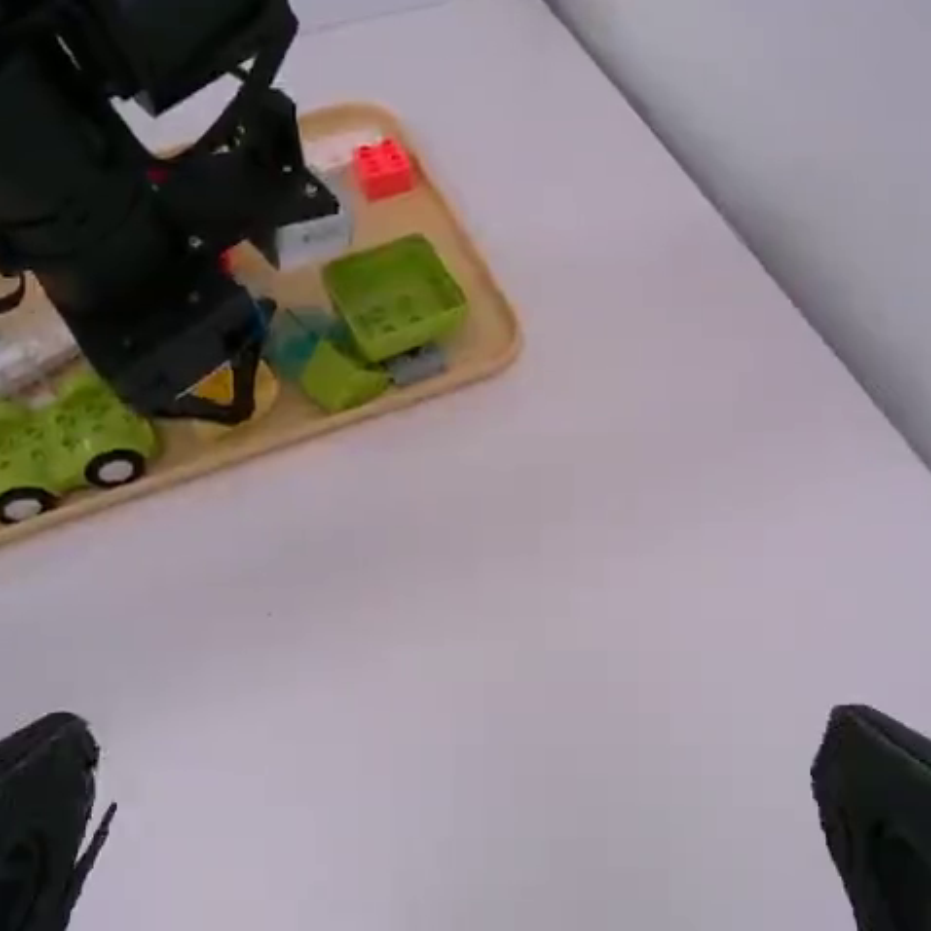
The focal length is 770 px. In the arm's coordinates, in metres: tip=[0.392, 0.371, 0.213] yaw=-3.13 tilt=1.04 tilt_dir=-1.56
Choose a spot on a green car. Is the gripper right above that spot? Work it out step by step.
Green car: pixel (26, 454)
Where the gripper would land: (466, 903)
Error right in the image ~ -0.220 m
Error up in the image ~ 0.199 m
Image right, in the arm's axes = (cos(yaw), sin(yaw)) = (cos(-3.13), sin(-3.13)) = (-1.000, -0.012)
Image up, in the arm's axes = (-sin(yaw), cos(yaw)) = (0.012, -1.000)
Move = error right * image right + error up * image up = -0.220 * (-1.000, -0.012) + 0.199 * (0.012, -1.000) = (0.222, -0.196) m
Goal = tip + move = (0.392, 0.371) + (0.222, -0.196) = (0.614, 0.175) m
Length of the move = sqrt(0.222**2 + (-0.196)**2) = 0.296 m
Lined up (within 0.02 m)? 0.296 >= 0.02, so no
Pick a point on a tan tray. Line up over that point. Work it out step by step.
Tan tray: pixel (484, 347)
Where the gripper would land: (466, 903)
Error right in the image ~ 0.014 m
Error up in the image ~ 0.285 m
Image right, in the arm's axes = (cos(yaw), sin(yaw)) = (cos(-3.13), sin(-3.13)) = (-1.000, -0.012)
Image up, in the arm's axes = (-sin(yaw), cos(yaw)) = (0.012, -1.000)
Move = error right * image right + error up * image up = 0.014 * (-1.000, -0.012) + 0.285 * (0.012, -1.000) = (-0.011, -0.285) m
Goal = tip + move = (0.392, 0.371) + (-0.011, -0.285) = (0.381, 0.086) m
Length of the move = sqrt((-0.011)**2 + (-0.285)**2) = 0.285 m
Lined up before moving (within 0.02 m)? 0.285 >= 0.02, so no
